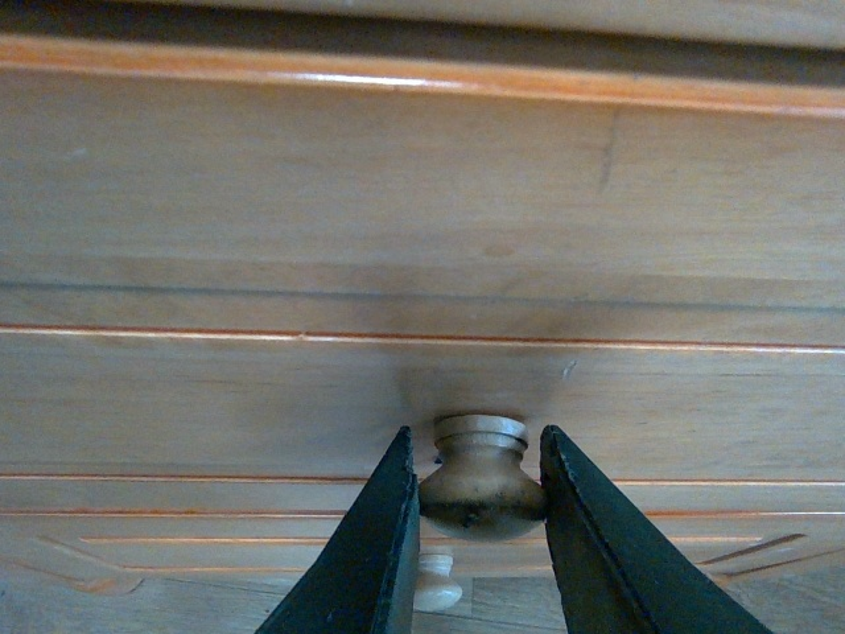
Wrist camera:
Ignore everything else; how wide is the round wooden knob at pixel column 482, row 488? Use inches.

0.7

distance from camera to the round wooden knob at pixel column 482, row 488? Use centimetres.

8.7

